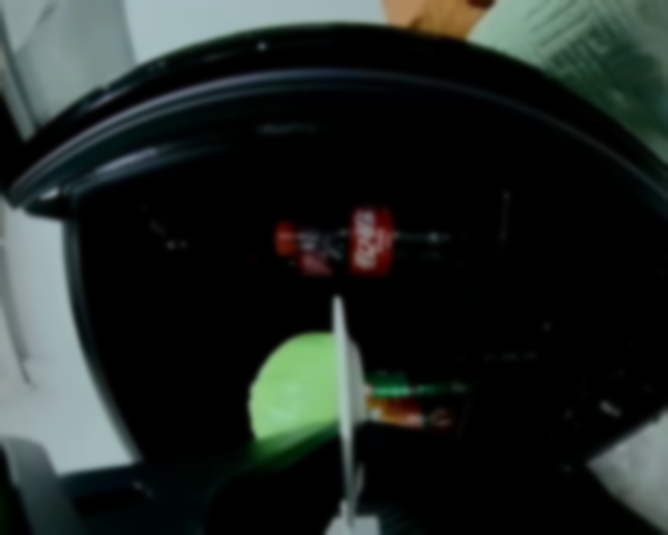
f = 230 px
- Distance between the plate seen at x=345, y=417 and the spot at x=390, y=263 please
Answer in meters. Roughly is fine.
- Around 0.12 meters
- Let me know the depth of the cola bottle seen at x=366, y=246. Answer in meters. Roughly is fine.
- Around 0.16 meters
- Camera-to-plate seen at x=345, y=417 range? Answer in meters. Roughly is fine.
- Around 0.08 meters
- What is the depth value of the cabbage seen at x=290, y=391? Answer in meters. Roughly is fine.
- Around 0.11 meters
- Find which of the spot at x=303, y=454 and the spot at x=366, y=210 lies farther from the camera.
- The spot at x=366, y=210
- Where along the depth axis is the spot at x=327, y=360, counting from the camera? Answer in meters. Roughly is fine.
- Around 0.12 meters
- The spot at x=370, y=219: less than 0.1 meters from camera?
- No
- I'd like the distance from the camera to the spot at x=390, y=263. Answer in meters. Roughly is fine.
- Around 0.17 meters
